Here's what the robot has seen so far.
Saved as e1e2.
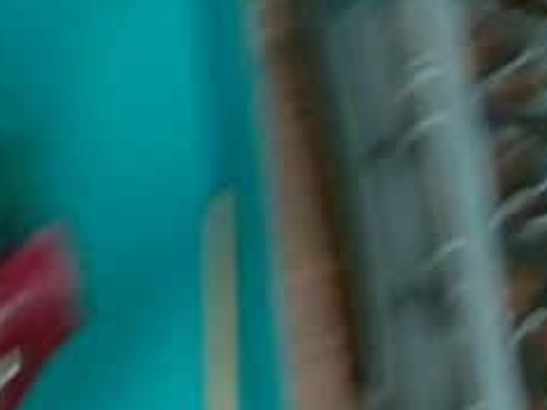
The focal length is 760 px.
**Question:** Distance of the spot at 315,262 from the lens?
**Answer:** Approximately 32.0 cm.

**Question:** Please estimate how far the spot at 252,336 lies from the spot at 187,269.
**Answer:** Approximately 3.7 cm.

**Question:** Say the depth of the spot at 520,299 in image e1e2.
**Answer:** Approximately 33.8 cm.

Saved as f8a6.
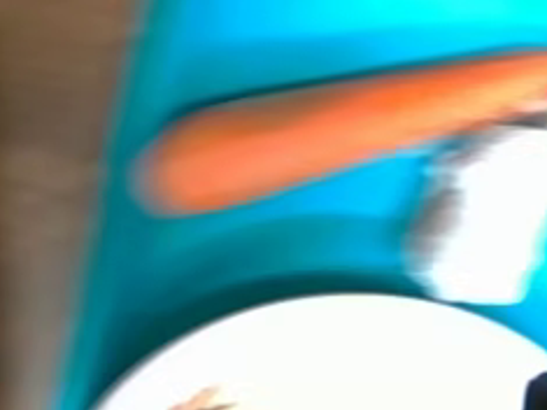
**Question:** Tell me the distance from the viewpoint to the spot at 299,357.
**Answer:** Approximately 24.2 cm.

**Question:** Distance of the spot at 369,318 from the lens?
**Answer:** Approximately 23.1 cm.

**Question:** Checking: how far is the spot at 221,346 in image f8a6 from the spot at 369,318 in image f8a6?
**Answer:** Approximately 4.5 cm.

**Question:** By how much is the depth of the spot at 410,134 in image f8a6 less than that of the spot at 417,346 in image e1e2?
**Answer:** 5.7 cm.

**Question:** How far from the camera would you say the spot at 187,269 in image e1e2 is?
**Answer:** Approximately 30.0 cm.

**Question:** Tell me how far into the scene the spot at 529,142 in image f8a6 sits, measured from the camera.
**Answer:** Approximately 22.1 cm.

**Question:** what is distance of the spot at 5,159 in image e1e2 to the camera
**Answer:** Approximately 27.3 cm.

